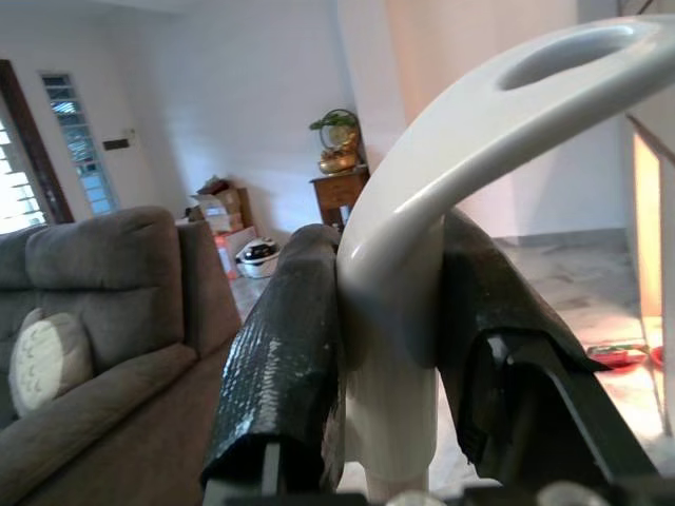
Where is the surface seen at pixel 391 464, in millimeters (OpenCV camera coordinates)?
(12, 49, 98)

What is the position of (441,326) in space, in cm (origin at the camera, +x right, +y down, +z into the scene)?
(1.8, 1.4, 7.4)

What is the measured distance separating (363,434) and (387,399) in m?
0.015

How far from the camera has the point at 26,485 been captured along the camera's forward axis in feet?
2.740

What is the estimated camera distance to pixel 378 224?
65 millimetres

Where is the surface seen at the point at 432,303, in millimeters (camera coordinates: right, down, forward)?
(16, 9, 71)

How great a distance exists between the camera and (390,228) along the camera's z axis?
6.3 cm

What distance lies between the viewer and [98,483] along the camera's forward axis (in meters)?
0.907

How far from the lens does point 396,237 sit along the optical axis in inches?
2.48

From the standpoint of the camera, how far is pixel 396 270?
65 millimetres

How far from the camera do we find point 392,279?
6.6cm

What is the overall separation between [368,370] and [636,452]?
0.044 meters

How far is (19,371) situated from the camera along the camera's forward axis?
3.560ft

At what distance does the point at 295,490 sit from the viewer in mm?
69
